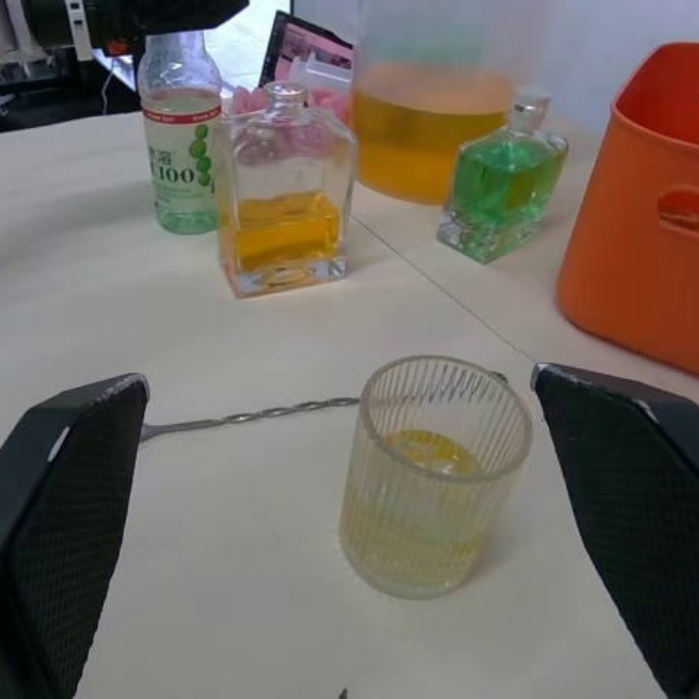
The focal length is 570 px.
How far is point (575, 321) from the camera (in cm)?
42.0
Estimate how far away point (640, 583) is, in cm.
7.4
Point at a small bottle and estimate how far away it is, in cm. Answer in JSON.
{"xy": [506, 178], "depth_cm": 45.2}
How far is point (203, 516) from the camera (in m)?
0.293
